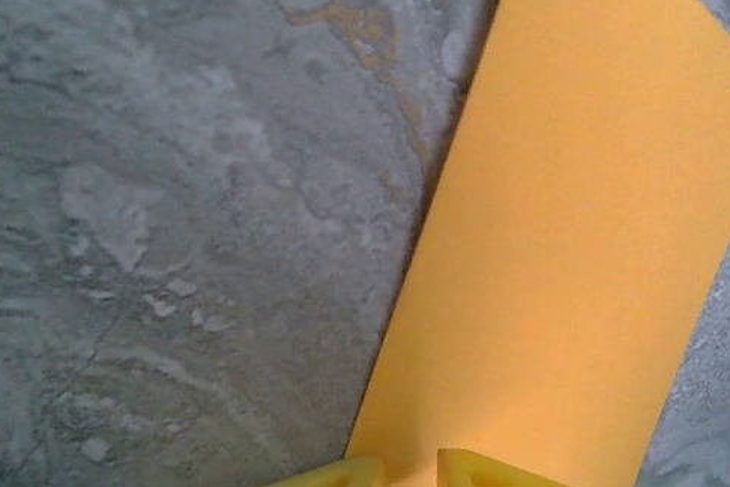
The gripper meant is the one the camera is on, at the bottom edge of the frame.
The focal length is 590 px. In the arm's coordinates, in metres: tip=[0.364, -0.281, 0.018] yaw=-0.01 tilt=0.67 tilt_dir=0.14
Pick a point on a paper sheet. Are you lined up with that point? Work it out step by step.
Paper sheet: pixel (621, 124)
Going straight down, the gripper lands at: (397, 476)
Gap right in the image ~ 0.047 m
Gap up in the image ~ 0.052 m
Image right, in the arm's axes = (cos(yaw), sin(yaw)) = (cos(-0.01), sin(-0.01)) = (1.000, -0.010)
Image up, in the arm's axes = (-sin(yaw), cos(yaw)) = (0.010, 1.000)
Move = gap right * image right + gap up * image up = 0.047 * (1.000, -0.010) + 0.052 * (0.010, 1.000) = (0.048, 0.052) m
New position = tip + move = (0.364, -0.281) + (0.048, 0.052) = (0.412, -0.229) m
Length of the move = sqrt(0.048**2 + 0.052**2) = 0.071 m
Lined up (within 0.02 m)? 0.071 >= 0.02, so no
